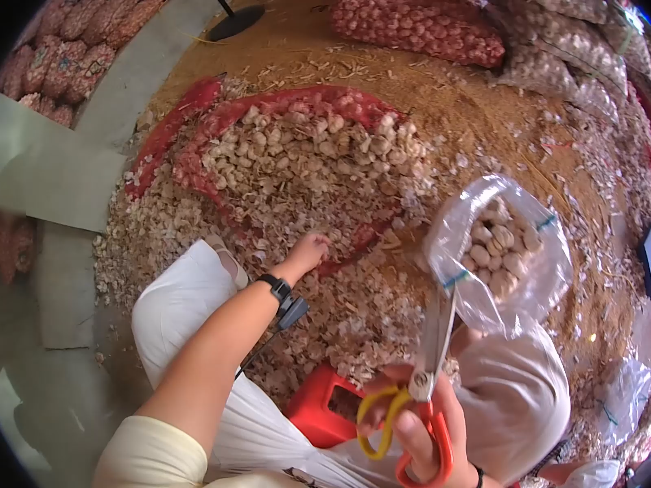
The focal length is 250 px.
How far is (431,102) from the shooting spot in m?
0.734

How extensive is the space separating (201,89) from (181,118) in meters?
0.168

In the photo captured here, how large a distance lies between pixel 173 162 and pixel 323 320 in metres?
0.942

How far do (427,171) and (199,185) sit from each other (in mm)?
748

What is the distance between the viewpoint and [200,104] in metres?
0.892

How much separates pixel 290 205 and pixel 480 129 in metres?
0.710

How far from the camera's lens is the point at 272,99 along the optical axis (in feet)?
2.338

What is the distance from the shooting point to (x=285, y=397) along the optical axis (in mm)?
657

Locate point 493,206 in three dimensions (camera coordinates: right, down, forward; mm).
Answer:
(352, -81, 439)

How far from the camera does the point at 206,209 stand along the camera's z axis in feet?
2.915

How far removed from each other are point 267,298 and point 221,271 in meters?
0.273

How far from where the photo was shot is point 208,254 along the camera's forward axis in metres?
0.581

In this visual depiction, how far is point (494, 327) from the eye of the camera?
305mm

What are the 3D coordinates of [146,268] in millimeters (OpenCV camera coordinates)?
(-786, 101, 886)

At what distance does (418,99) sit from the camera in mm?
753

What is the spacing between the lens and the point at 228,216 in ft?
2.758

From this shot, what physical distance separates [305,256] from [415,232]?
358mm

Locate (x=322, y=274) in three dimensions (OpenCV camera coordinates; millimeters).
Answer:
(-9, 88, 736)
